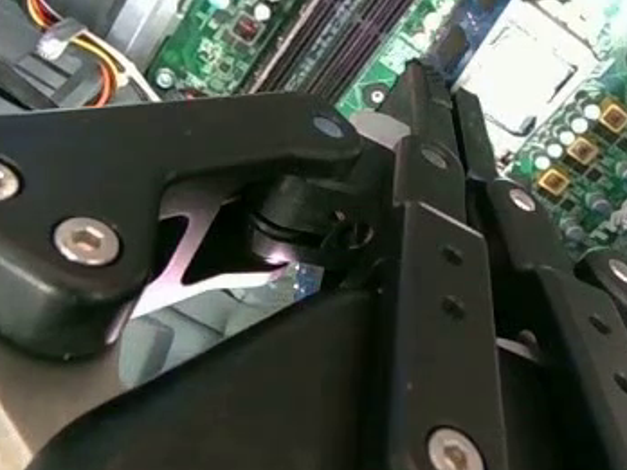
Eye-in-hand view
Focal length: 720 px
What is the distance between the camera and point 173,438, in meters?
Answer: Around 0.066m.
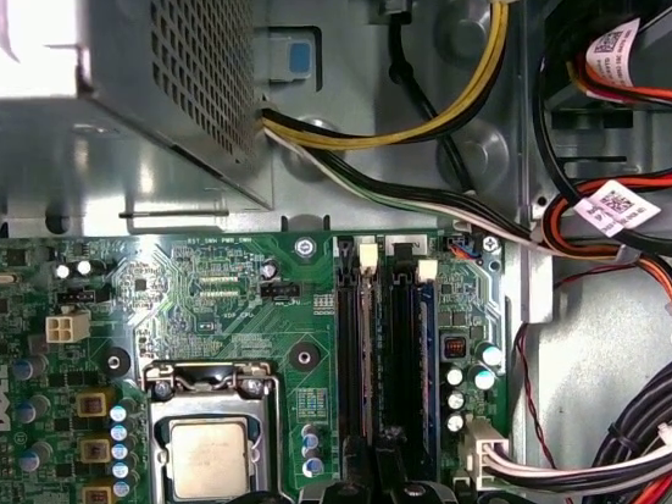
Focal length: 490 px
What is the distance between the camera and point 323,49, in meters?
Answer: Around 0.201m.
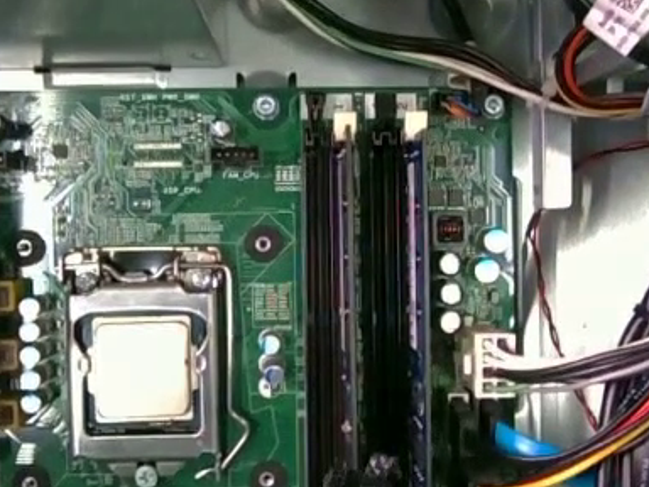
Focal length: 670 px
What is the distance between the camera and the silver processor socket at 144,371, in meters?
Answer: Around 0.206m.
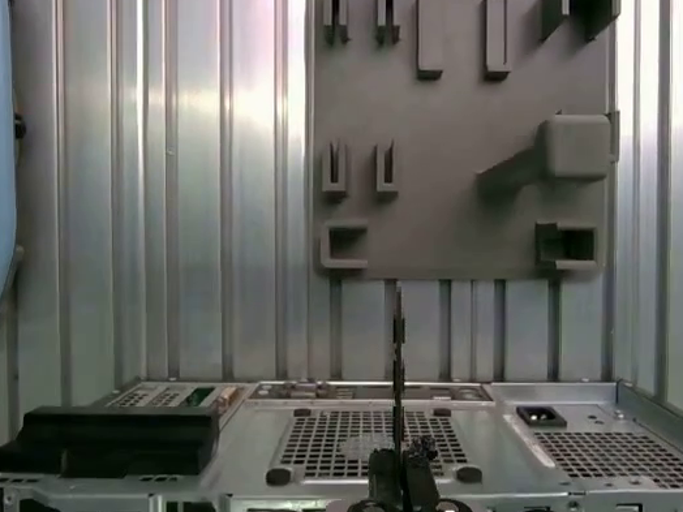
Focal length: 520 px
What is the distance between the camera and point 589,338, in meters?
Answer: Around 0.367m.
